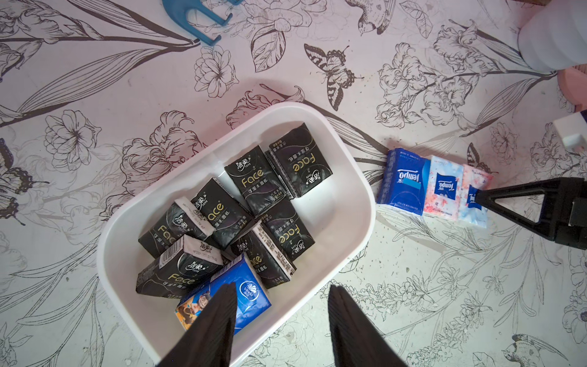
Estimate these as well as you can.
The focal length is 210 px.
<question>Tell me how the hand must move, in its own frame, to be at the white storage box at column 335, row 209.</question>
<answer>right by 0.07 m, down by 0.06 m, forward by 0.16 m</answer>
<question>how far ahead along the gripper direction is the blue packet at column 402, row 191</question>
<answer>around 0.16 m</answer>
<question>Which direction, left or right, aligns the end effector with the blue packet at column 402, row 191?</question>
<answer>right</answer>
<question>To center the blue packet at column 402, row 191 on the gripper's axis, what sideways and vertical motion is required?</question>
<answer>right by 0.15 m, down by 0.04 m</answer>
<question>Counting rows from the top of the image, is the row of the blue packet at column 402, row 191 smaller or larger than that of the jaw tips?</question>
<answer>smaller</answer>
